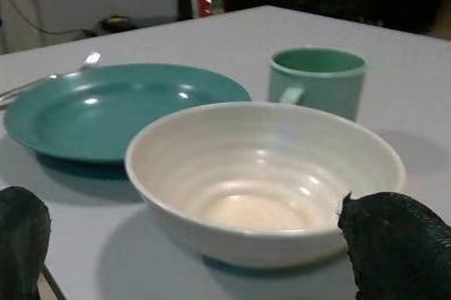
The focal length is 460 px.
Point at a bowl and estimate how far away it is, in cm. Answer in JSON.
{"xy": [261, 176], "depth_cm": 31.7}
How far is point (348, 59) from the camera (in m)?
0.370
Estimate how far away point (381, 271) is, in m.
0.082
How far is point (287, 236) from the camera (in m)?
0.216
